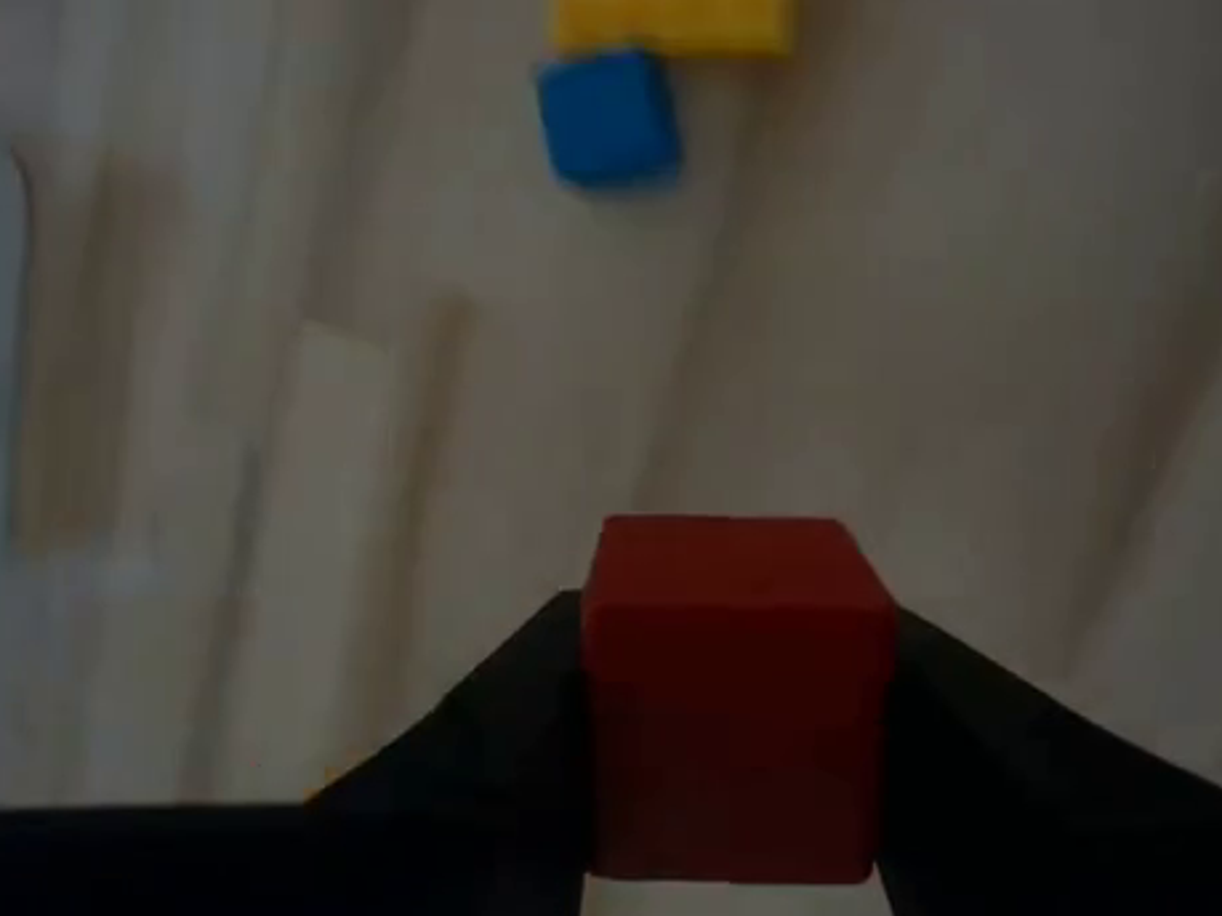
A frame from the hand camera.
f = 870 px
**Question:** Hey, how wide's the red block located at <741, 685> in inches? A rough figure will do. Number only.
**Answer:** 1

